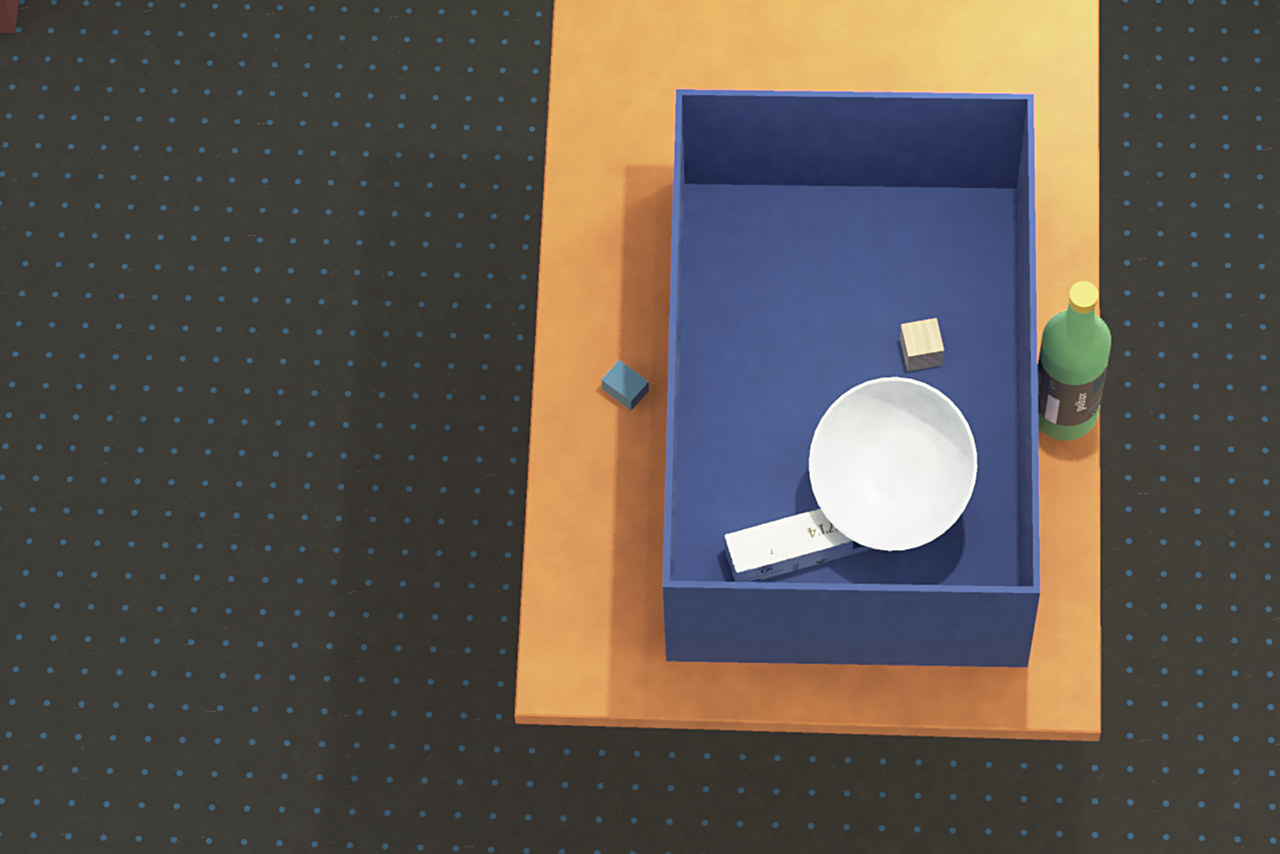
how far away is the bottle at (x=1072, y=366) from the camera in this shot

About 4.73 meters.

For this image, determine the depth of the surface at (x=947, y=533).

About 4.86 meters.

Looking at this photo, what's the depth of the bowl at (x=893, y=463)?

About 4.83 meters.

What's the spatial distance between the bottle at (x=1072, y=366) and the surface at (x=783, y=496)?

About 0.37 meters.

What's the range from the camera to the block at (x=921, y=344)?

About 4.91 meters.

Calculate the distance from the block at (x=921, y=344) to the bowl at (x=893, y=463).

About 0.16 meters.

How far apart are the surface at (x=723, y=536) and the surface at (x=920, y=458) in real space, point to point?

About 0.24 meters.

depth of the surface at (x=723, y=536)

About 4.87 meters.

